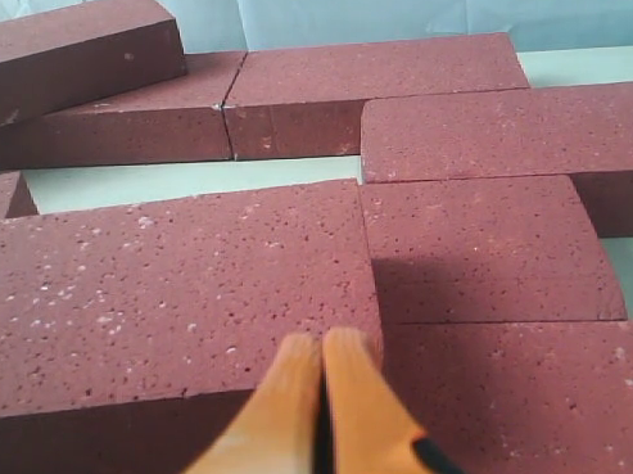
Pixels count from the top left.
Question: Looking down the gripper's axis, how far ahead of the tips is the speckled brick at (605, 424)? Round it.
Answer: Approx. 10 centimeters

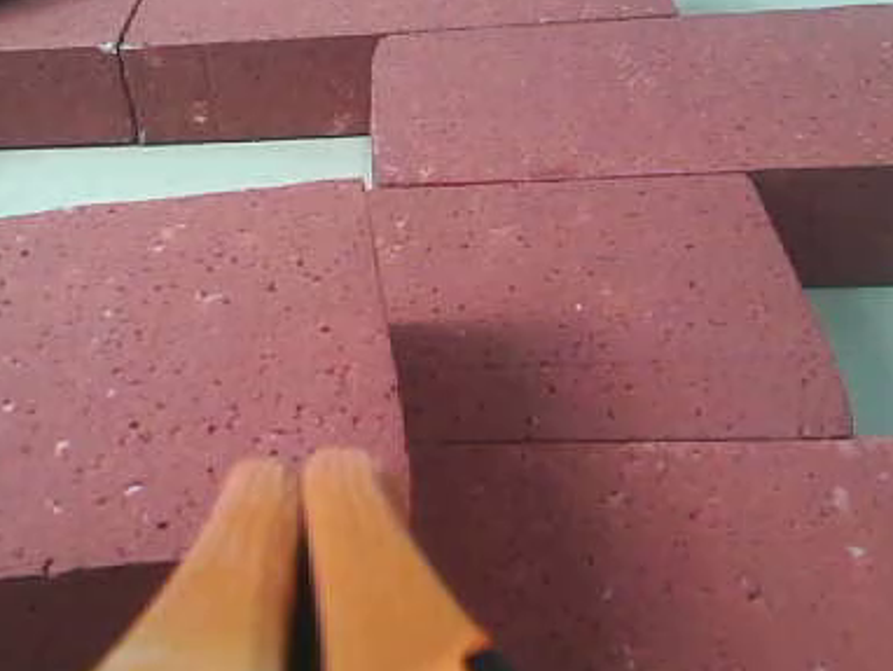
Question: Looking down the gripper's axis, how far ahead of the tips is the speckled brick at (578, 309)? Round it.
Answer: Approx. 20 centimeters

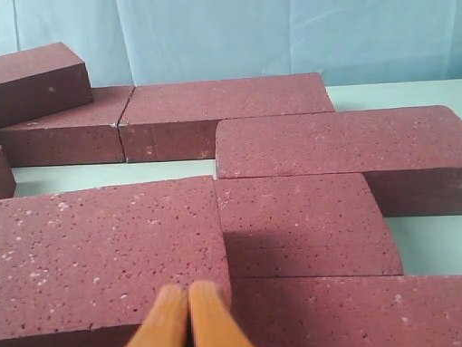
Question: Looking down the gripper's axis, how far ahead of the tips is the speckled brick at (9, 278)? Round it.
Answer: Approx. 11 centimeters

